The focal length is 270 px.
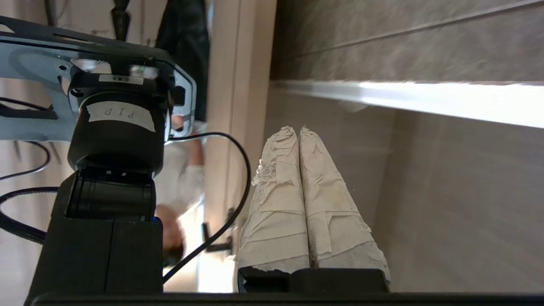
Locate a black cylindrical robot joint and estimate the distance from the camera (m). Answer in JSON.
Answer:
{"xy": [114, 131], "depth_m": 0.249}

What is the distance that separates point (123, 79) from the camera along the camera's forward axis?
277 mm

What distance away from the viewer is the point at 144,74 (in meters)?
0.28

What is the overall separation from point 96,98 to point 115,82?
0.02 metres

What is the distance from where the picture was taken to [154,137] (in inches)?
10.71

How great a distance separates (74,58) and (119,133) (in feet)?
0.28

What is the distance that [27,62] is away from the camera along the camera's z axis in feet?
0.83

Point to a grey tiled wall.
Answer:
(424,42)

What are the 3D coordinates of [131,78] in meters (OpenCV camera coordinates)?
(-0.146, -0.077, 0.281)

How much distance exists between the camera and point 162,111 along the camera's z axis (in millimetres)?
304

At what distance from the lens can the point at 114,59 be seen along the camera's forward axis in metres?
0.27

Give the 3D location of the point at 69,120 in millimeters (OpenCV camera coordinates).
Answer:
(-227, -37, 302)

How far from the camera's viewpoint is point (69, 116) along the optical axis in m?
0.30

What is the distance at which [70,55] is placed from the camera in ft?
0.84
